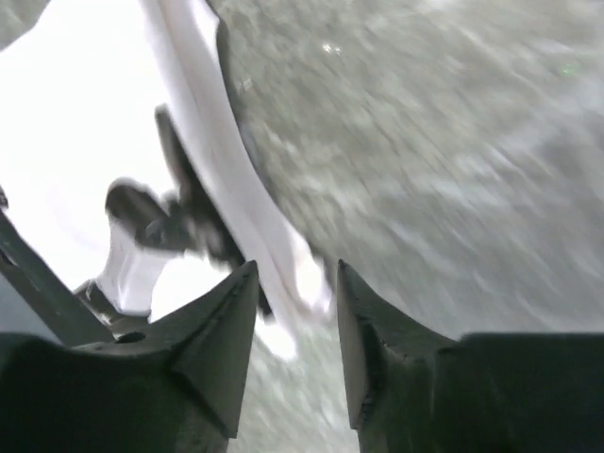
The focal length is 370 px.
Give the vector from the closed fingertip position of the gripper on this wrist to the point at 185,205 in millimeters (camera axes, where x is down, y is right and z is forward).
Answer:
(-27, -53, 24)

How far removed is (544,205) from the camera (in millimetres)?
163

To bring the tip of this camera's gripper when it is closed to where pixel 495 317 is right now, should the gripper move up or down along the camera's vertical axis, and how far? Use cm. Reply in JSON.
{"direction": "down", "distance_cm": 3.1}

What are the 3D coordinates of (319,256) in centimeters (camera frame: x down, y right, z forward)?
(2.0, 0.6, 23.0)

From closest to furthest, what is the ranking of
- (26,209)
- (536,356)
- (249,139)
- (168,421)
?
(536,356)
(168,421)
(249,139)
(26,209)

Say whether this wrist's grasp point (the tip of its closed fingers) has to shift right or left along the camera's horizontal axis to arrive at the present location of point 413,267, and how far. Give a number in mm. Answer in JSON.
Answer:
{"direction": "right", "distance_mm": 63}

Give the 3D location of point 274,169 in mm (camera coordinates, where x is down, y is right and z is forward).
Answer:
(-32, -20, 214)

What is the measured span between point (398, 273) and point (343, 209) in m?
0.048

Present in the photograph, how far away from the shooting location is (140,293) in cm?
28.1

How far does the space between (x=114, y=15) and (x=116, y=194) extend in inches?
3.64

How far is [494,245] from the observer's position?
0.180 metres

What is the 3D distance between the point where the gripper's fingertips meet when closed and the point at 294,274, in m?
0.076

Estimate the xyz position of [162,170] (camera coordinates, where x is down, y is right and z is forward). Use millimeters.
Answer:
(-25, -69, 174)

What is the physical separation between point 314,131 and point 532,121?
0.099m

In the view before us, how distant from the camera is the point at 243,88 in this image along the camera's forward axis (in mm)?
199

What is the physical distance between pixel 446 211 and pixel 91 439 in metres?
0.171

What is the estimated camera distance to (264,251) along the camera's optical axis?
8.88 inches

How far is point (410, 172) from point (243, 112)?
0.317 ft

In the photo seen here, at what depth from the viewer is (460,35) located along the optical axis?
0.147 meters

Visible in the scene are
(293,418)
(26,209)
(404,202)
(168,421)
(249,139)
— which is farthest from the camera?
(293,418)

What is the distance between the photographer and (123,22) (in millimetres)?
183

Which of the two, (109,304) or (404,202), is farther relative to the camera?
(109,304)

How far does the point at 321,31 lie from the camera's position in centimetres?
16.9

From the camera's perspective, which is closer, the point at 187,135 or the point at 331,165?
the point at 187,135

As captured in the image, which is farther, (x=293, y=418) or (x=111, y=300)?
(x=293, y=418)

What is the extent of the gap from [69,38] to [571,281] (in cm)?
28.9

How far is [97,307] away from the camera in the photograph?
301 mm
